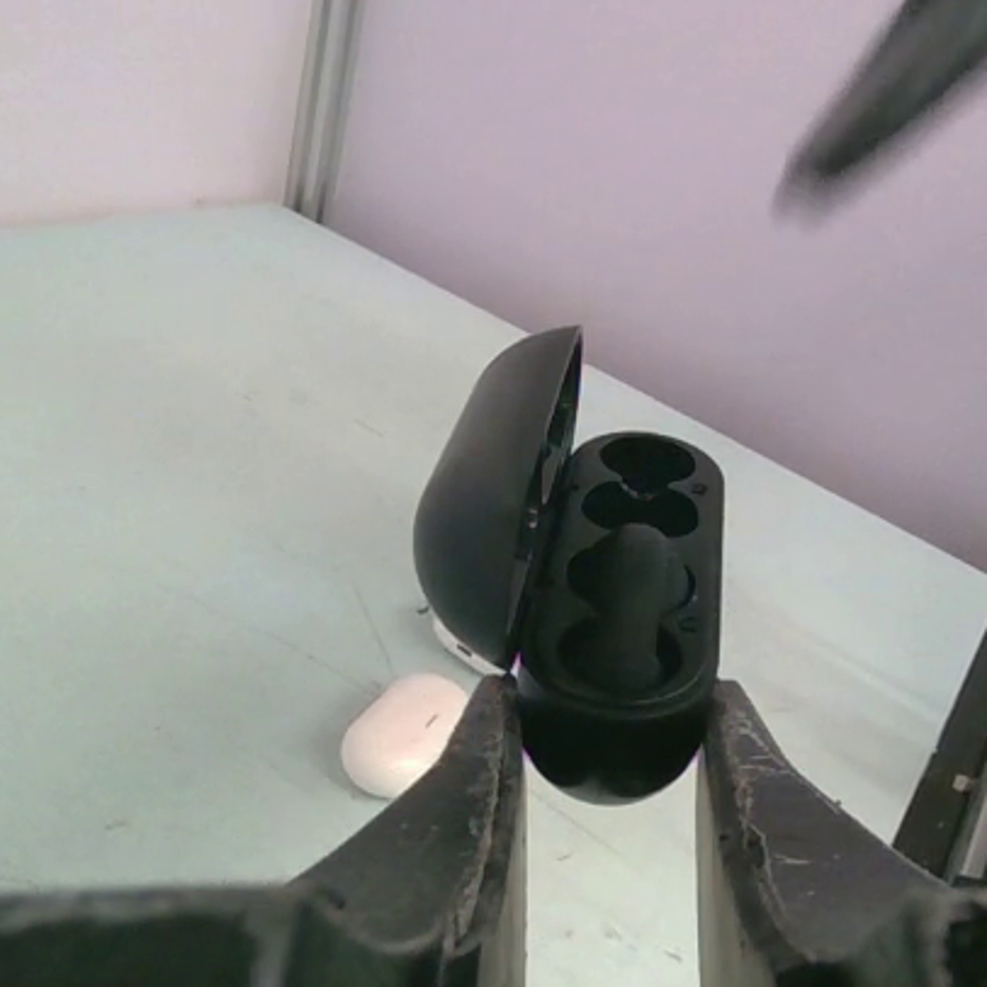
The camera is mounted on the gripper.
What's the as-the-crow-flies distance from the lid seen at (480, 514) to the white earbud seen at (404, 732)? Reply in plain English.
approx 32.0 centimetres

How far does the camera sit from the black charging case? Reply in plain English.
Approximately 12.5 centimetres.

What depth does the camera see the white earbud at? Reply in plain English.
The camera is 41.7 centimetres from the white earbud.

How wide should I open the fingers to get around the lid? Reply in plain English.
It measures about 1.3 centimetres.

